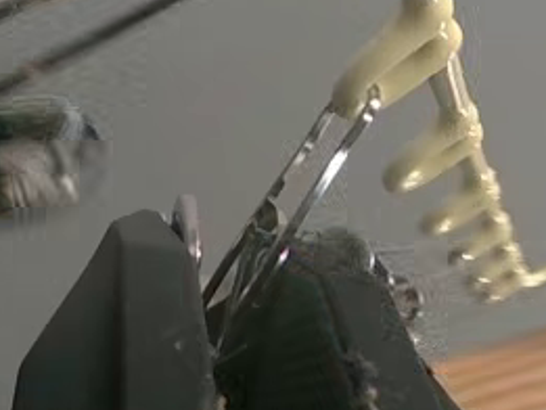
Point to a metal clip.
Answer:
(285, 210)

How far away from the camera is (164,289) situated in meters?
0.075

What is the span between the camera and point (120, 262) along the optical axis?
0.078 meters

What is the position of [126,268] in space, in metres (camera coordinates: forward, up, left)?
(0.077, -0.006, 0.014)

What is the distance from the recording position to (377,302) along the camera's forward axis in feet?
0.269

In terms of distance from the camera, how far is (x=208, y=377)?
0.068 m

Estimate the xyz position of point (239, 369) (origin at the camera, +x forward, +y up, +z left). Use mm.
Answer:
(88, -17, 4)

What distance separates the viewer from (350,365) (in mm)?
72

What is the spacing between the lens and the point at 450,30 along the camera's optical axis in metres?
0.153

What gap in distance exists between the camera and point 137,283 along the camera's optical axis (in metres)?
0.075

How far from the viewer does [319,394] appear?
2.89 inches
